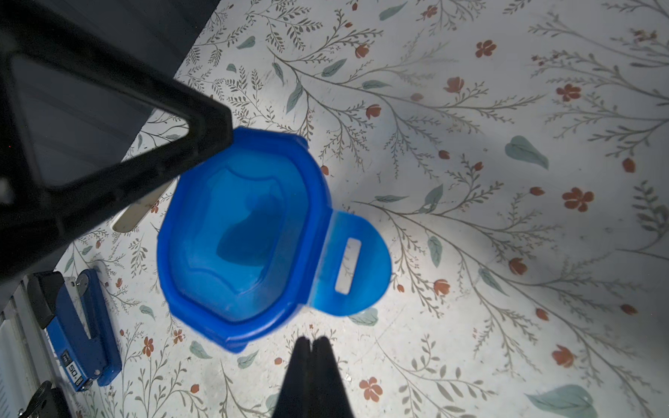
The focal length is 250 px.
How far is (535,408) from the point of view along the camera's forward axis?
17.5 cm

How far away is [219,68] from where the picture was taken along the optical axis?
0.352 m

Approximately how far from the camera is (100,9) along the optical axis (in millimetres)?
330

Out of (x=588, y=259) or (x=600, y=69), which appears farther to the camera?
(x=600, y=69)

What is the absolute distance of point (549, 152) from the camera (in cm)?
20.8

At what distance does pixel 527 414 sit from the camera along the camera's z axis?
175 mm

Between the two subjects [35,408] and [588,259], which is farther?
[35,408]

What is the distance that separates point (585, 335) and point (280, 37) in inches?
15.79

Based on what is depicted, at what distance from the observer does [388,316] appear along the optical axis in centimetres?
21.2

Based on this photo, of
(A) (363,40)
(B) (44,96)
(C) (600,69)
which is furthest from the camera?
(B) (44,96)

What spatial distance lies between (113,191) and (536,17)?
331 millimetres

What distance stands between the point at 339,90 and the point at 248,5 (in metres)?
0.226

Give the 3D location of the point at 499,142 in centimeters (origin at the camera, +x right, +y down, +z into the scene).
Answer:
(13.5, -5.1, 22.0)

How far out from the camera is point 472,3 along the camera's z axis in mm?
257

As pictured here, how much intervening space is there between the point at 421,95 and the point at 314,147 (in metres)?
0.116

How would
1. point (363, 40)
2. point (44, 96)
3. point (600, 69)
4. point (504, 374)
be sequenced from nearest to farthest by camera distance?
point (504, 374) < point (600, 69) < point (363, 40) < point (44, 96)

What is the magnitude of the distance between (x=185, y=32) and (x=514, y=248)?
0.562 metres

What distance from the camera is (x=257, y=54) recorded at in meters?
0.334

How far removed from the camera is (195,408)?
24.1 cm

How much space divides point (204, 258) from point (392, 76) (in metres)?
0.245

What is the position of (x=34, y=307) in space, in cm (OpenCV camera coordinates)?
(-35.7, 10.9, 27.1)

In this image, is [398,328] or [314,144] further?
[314,144]

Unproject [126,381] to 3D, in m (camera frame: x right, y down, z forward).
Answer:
(-0.241, 0.186, 0.273)
